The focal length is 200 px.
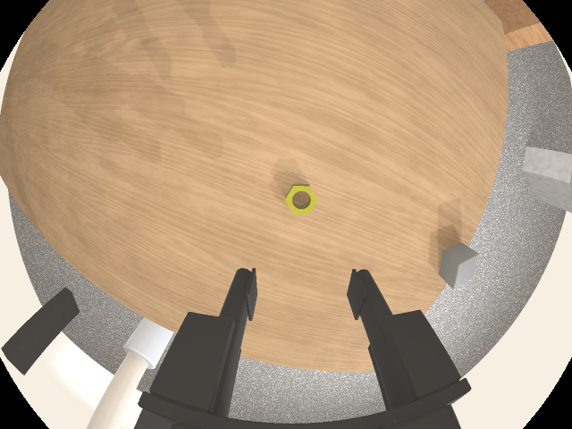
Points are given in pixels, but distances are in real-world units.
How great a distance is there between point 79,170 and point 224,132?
0.255 m

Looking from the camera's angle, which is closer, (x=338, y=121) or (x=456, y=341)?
(x=338, y=121)

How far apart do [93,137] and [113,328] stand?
2.245m

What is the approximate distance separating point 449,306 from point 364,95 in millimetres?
1710

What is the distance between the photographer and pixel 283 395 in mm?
1433

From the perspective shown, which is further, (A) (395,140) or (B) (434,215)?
(B) (434,215)

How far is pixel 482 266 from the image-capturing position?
3.149 feet

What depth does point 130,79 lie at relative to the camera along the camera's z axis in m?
0.146

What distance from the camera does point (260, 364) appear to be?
1.218 m

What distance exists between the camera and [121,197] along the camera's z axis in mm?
190

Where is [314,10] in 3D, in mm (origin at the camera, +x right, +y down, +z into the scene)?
(29, -213, 127)

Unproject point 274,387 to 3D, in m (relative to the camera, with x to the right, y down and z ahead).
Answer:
(-0.105, 1.618, 1.363)

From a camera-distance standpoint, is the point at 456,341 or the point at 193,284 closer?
the point at 193,284

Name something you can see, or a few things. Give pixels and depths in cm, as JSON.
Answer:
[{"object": "nut", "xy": [303, 207], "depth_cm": 18.2}, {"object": "block", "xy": [458, 264], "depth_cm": 17.2}]

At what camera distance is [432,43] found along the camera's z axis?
12.7 centimetres

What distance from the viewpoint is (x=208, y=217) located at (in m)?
0.196

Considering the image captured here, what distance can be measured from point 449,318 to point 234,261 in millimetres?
1882

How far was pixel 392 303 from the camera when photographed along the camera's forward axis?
23.0 cm
